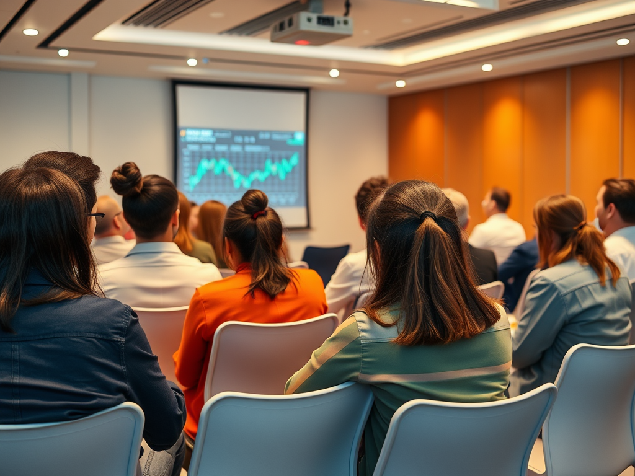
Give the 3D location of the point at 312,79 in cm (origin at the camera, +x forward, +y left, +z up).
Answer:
(761, 7, 202)

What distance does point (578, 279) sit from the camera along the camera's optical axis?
2277 millimetres

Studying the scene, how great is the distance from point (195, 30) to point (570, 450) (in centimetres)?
514

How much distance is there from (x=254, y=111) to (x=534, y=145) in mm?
3529

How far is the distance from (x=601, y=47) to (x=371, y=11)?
7.21ft

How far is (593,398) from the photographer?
181 centimetres

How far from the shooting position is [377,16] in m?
5.33

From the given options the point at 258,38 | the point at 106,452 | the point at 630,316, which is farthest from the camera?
the point at 258,38

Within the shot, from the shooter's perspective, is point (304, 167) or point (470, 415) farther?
point (304, 167)

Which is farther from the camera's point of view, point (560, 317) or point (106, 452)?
point (560, 317)

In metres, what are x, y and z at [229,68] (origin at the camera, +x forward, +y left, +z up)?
(6.87, 1.01, 1.95)

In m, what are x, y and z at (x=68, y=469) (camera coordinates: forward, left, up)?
(1.20, 0.50, -0.47)

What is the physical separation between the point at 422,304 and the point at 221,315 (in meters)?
0.95

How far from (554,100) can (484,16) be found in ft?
5.98

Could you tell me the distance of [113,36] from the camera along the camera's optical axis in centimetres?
555

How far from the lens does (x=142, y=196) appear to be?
2.69 metres

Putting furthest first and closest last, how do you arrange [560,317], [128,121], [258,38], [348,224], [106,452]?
[348,224] > [128,121] > [258,38] > [560,317] > [106,452]

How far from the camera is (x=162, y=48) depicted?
585 cm

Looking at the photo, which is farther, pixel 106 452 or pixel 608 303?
pixel 608 303

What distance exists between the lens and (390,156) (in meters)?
9.08

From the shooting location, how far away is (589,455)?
189cm

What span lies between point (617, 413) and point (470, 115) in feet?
20.5

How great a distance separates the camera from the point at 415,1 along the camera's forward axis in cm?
445
